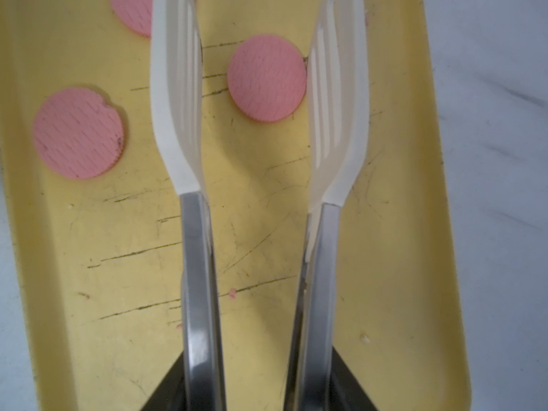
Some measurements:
The distance between the lens and the yellow tray is 0.12 meters.
The distance between the lens and the pink cookie at [76, 125] is 0.12 meters.
Edge to edge, the pink cookie at [76, 125] spans 0.04 meters.
